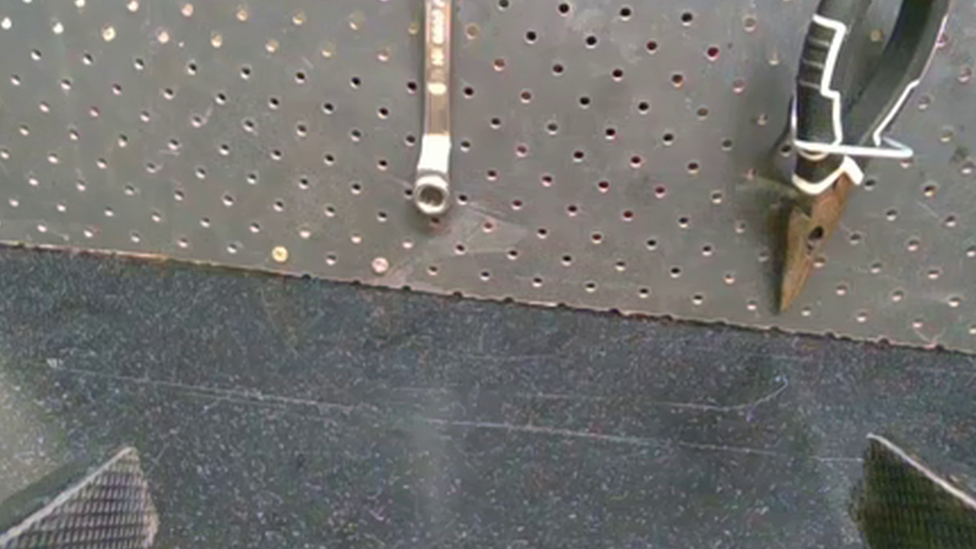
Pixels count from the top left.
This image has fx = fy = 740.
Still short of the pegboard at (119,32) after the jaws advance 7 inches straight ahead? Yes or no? yes
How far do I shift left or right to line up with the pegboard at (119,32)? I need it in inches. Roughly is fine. left 7
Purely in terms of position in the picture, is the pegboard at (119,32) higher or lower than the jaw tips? higher
